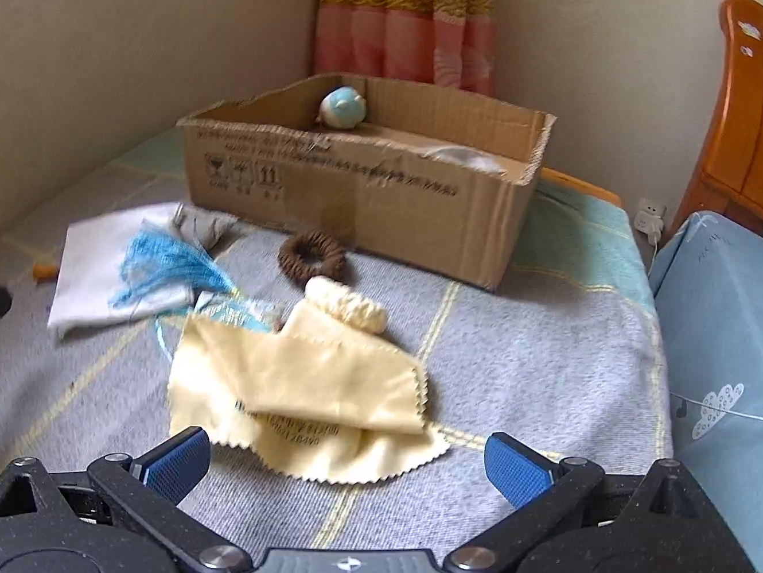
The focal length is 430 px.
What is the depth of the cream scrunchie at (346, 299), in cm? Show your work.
True size ≈ 4.8 cm
Edge pixels: (306, 284), (387, 325)
Size in the image = sqrt((387 - 306)^2 + (325 - 284)^2) = 91 px
Depth = focal length * true size / size in the image = 430 * 4.8 / 91 = 22.7 cm
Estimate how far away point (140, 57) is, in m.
0.405
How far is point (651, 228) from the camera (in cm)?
98.6
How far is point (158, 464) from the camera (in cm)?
9.8
